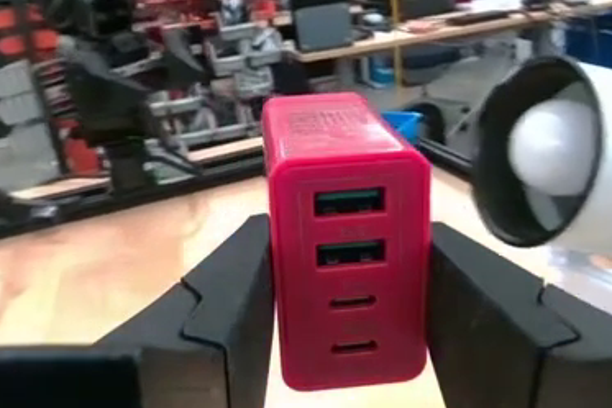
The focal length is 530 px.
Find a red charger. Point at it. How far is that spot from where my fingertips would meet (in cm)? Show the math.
Where the fingertips would meet: pixel (342, 238), depth ≈ 10.9 cm
Red charger: pixel (348, 176), depth ≈ 8.6 cm
Forward = object depth − fingertip depth = 8.6 − 10.9 = -2.3 cm
Right of the fingertips ≈ -0.1 cm
Down from the fingertips ≈ -1.4 cm
Total distance = √(forward² + right² + down²) = √((-2.3)² + (-0.1)² + (-1.4)²) = 2.7 cm
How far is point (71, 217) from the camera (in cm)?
65.7
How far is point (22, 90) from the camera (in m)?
2.586
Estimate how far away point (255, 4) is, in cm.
228.0
